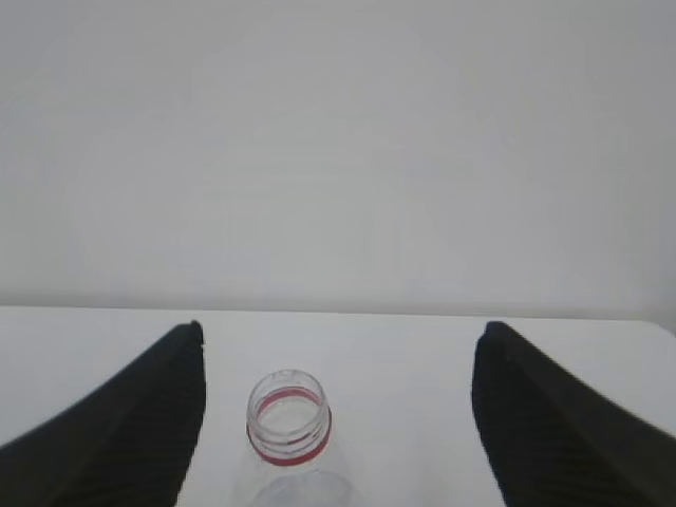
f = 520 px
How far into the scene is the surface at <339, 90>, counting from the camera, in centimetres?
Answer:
around 40.6 centimetres
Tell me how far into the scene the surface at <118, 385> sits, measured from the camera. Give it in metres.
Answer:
around 0.087 metres
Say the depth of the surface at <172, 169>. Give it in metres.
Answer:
around 0.461 metres
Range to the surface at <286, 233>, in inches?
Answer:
around 19.6 inches
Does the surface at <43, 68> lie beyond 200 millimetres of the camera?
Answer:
yes
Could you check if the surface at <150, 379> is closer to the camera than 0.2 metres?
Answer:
yes
